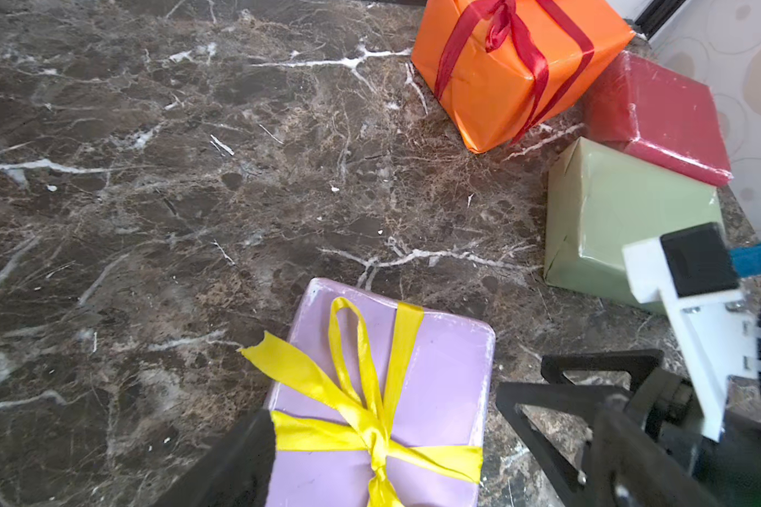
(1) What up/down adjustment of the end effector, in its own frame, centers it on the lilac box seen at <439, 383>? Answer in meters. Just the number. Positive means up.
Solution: -0.098
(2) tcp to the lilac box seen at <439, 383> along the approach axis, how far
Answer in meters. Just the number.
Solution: 0.098
